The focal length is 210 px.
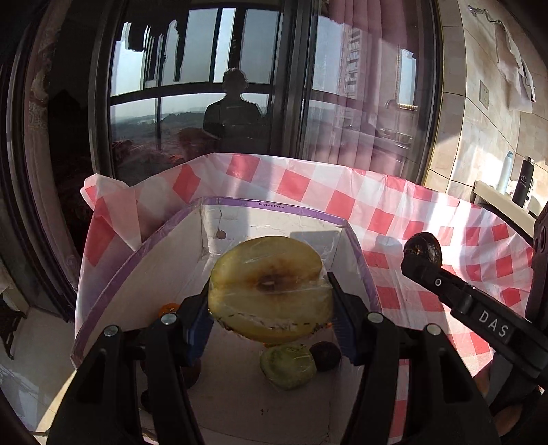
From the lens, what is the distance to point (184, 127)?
19.39 inches

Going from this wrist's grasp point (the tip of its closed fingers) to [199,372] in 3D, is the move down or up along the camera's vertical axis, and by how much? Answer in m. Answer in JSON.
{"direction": "down", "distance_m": 0.120}

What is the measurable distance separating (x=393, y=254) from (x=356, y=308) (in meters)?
0.432

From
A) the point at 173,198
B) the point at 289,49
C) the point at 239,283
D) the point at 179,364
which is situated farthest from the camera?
the point at 289,49

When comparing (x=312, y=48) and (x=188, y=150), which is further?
(x=188, y=150)

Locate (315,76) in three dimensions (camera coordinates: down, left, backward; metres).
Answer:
(-0.370, -0.106, -0.423)

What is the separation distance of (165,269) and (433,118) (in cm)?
84.9

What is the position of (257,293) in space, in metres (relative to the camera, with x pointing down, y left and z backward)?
(0.030, 0.007, -0.091)

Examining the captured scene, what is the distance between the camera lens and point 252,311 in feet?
0.275

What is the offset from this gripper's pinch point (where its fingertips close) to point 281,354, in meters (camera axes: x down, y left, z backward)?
(0.108, -0.009, -0.071)

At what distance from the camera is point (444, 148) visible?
1.637 feet

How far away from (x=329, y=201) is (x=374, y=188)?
10.4 centimetres

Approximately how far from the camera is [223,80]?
43.5cm

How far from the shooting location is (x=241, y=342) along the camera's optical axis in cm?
24.2

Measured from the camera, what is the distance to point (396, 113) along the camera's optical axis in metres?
0.557

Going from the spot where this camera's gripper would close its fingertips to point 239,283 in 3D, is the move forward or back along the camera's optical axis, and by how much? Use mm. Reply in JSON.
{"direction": "back", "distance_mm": 36}

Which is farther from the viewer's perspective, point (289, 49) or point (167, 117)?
point (167, 117)

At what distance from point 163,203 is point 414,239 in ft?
0.996

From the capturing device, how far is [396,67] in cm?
44.9

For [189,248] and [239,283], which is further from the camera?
[189,248]

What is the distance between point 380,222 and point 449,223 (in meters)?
0.222

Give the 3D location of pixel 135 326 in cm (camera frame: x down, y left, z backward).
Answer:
(11.9, 16.3, -18.9)

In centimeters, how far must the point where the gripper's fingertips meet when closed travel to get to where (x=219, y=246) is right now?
26.4

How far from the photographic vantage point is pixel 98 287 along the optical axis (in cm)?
15.5

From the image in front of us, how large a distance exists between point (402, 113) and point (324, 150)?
0.323 m

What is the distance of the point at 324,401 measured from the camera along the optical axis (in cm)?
17.5

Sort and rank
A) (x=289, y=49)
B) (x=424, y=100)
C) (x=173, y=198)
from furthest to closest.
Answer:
(x=424, y=100), (x=289, y=49), (x=173, y=198)
